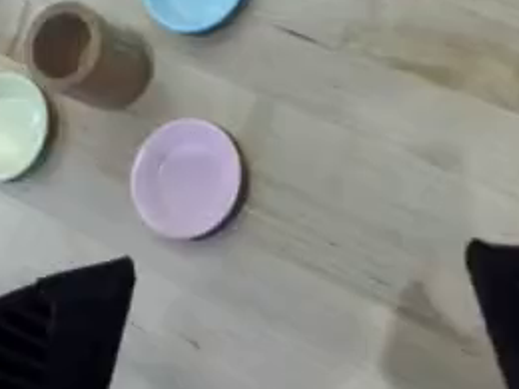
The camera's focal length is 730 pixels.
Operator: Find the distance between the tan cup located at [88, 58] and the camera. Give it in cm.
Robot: 45.4 cm
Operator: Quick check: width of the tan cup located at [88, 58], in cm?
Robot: 5.2 cm
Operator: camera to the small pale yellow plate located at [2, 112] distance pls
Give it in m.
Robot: 0.537 m
